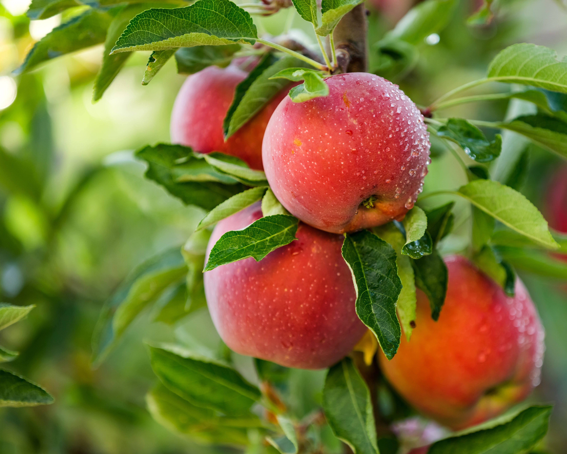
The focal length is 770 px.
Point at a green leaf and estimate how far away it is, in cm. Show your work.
Pixel: (375, 286)
Endpoints: (362, 230), (392, 357)
Span in the image = sqrt((392 - 362)^2 + (357 - 230)^2) = 130 px
Actual span ≈ 5.2 cm
Distance from the camera = focal length * actual span / span in the image = 770 * 5.2 / 130 = 30.8 cm
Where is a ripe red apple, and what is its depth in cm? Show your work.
Pixel: (470, 351)
Endpoints: (421, 411), (523, 285)
Span in the image = sqrt((523 - 421)^2 + (411 - 285)^2) = 162 px
Actual span ≈ 8.3 cm
Distance from the camera = focal length * actual span / span in the image = 770 * 8.3 / 162 = 39.5 cm
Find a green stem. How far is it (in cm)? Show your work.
Pixel: (473, 100)
Endpoints: (435, 106), (513, 93)
Span in the image = sqrt((513 - 435)^2 + (106 - 93)^2) = 79 px
Actual span ≈ 3.7 cm
Distance from the camera = focal length * actual span / span in the image = 770 * 3.7 / 79 = 36.1 cm
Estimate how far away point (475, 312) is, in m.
0.388
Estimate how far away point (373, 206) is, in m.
0.320
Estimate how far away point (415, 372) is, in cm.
39.3
